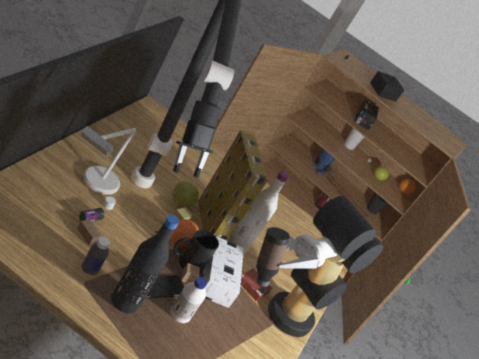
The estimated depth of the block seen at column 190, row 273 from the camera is 1.84m.
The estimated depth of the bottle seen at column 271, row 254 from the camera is 1.51m.
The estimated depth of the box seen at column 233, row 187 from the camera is 1.94m.
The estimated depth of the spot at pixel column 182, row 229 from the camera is 1.91m.
